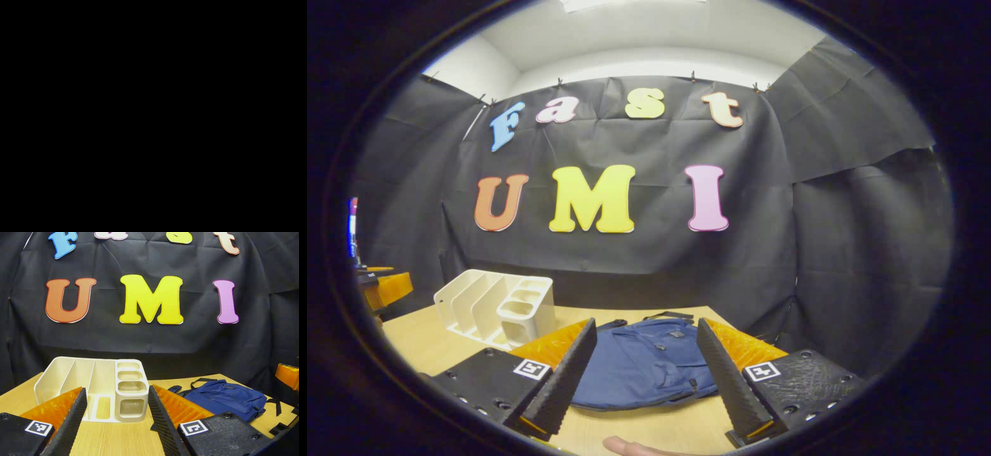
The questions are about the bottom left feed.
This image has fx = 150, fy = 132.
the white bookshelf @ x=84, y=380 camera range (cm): 54.9
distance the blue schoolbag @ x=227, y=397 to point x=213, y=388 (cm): 8.0
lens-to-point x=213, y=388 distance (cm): 51.9
